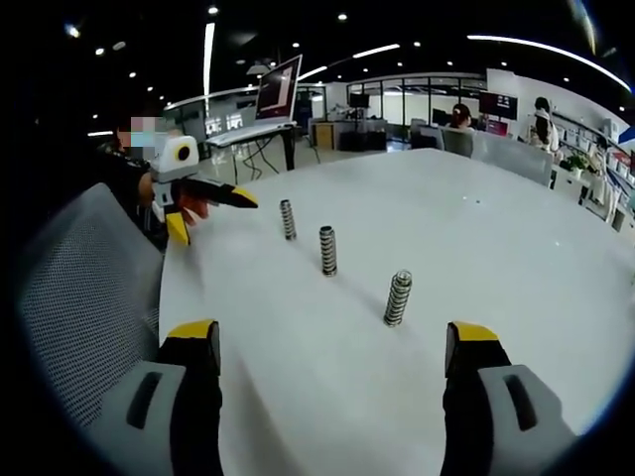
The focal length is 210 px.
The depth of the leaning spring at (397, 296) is 0.148 m.
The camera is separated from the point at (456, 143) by 1.624 m.
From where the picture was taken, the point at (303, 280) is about 0.231 m away.
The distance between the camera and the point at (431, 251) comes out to 0.255 m.
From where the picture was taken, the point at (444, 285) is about 0.202 m away.
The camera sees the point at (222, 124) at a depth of 4.572 m.
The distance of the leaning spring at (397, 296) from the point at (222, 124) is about 6.033 m.
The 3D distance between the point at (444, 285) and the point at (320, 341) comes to 0.145 m.
